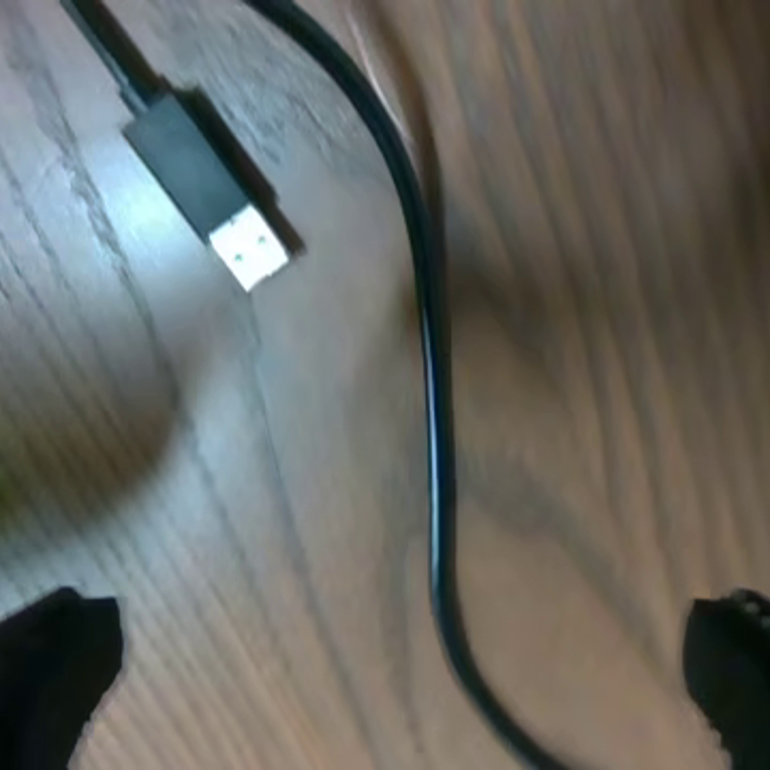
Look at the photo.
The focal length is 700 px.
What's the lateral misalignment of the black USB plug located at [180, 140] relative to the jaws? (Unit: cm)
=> left 4.3
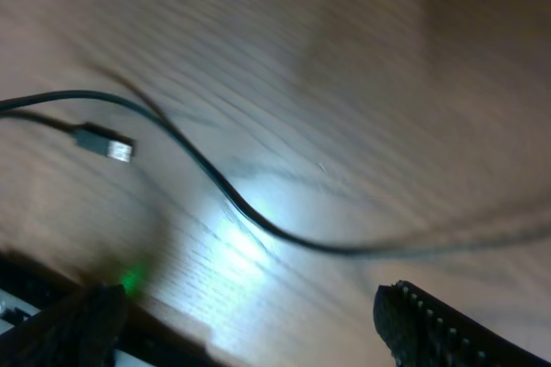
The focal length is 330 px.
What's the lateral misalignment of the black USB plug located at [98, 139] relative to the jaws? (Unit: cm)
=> left 10.2
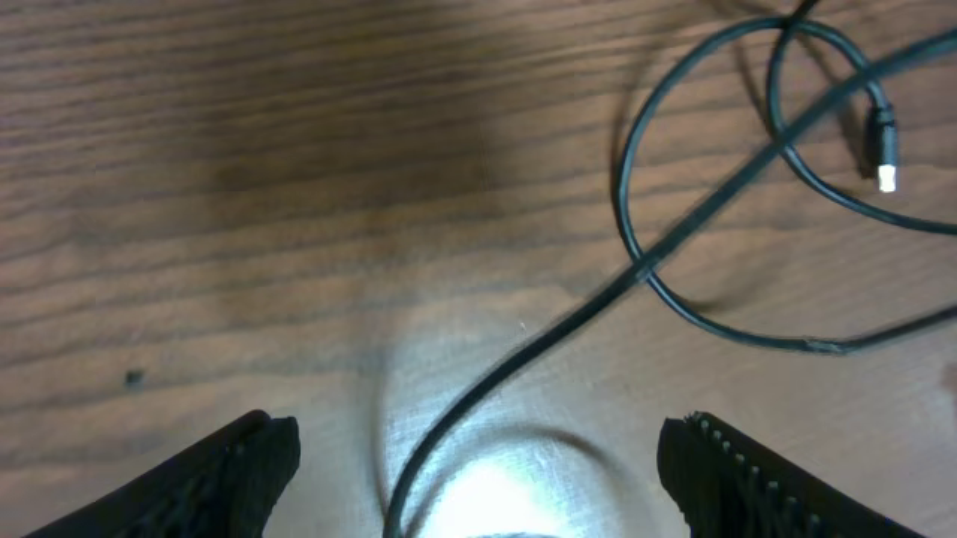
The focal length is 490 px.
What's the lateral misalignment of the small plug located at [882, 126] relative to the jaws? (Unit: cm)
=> right 16.5
